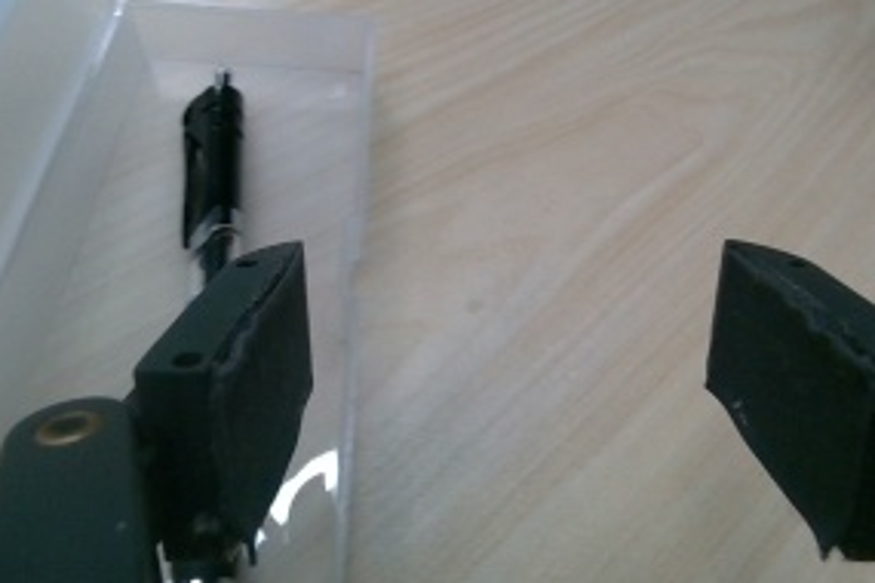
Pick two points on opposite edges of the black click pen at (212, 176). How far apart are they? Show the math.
True size ≈ 1.3 cm
Edges: (185, 176), (241, 176)
Size in the image = 241 − 185 = 56 px
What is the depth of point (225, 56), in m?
0.202
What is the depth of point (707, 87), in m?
0.228
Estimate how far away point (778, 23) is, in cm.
25.7
